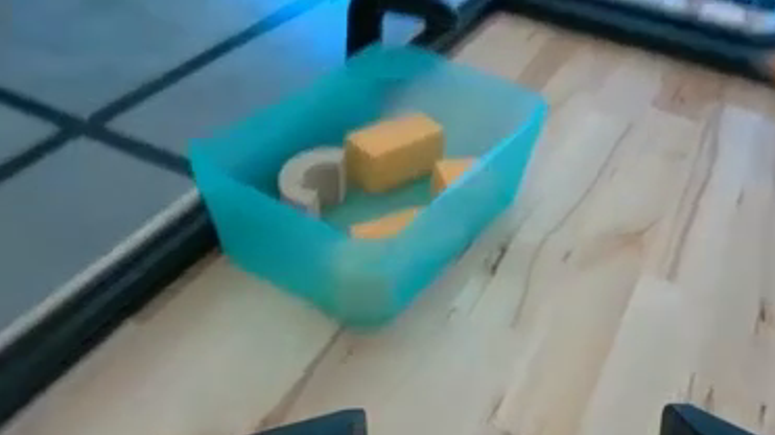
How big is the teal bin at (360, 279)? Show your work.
Actual span ≈ 20.6 cm
Edges: (234, 262), (540, 97)
Span in the image = √((540 − 234)² + (262 − 97)²) = 348 px
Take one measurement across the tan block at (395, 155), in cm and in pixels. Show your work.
Actual span ≈ 4.0 cm
Edges: (383, 122), (405, 181)
Span in the image = √((405 − 383)² + (181 − 122)²) = 63 px
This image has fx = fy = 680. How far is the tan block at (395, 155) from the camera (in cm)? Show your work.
Depth = focal length × actual span / span in the image = 680 × 4.0 / 63 = 43.2 cm
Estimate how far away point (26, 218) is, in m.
1.644
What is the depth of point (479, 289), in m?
0.386
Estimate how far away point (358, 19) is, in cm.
60.1
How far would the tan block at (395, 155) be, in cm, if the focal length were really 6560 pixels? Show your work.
Depth = focal length × actual span / span in the image = 6560 × 4.0 / 63 = 416.5 cm
